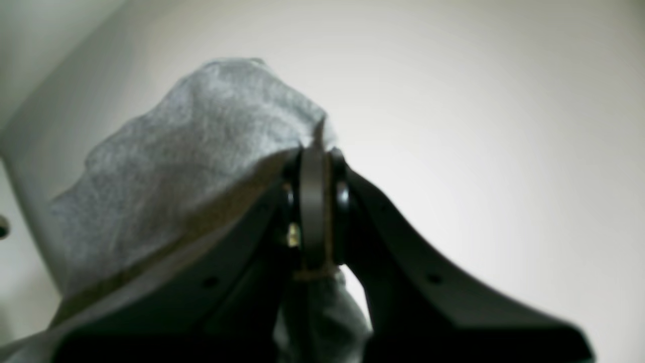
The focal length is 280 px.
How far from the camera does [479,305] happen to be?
0.165 feet

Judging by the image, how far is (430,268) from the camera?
0.198ft

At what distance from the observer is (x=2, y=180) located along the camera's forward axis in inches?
23.71
